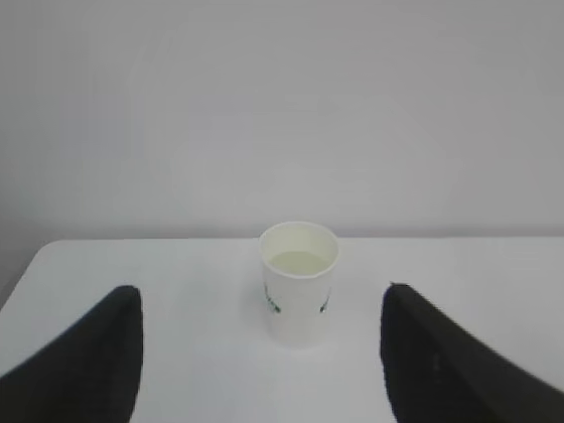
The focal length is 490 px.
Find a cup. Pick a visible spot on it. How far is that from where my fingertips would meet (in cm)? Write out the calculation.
Where the fingertips would meet: pixel (262, 321), depth: about 12.0 cm
Cup: pixel (298, 250), depth: about 52.2 cm
Ahead = object depth - fingertip depth = 52.2 - 12.0 = 40.2 cm
Right of the fingertips: about 4.6 cm
Down from the fingertips: about 3.1 cm
Straight-line distance = sqrt(ahead^2 + right^2 + down^2) = sqrt(40.2^2 + 4.6^2 + 3.1^2) = 40.6 cm
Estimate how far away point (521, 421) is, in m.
0.066
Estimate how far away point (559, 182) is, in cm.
63.3
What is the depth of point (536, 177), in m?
0.630
